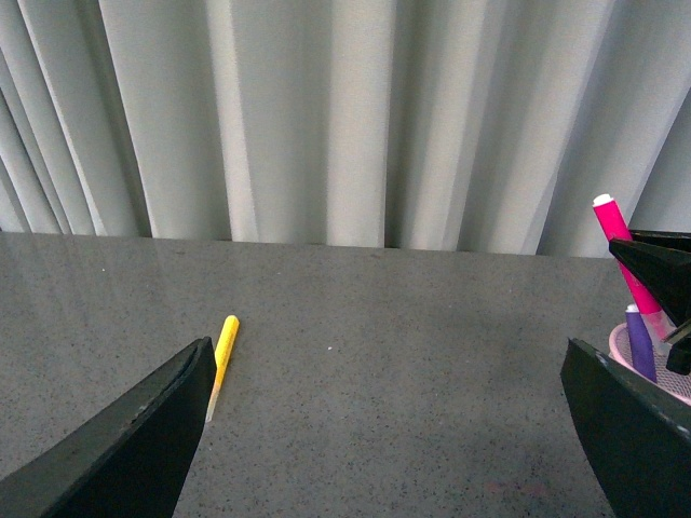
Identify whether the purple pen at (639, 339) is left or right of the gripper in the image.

Right

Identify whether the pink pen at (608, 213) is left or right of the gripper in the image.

Right

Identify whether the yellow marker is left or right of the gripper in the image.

Left

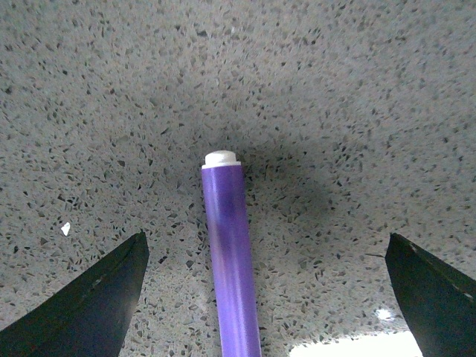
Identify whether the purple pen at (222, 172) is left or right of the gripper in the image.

Left

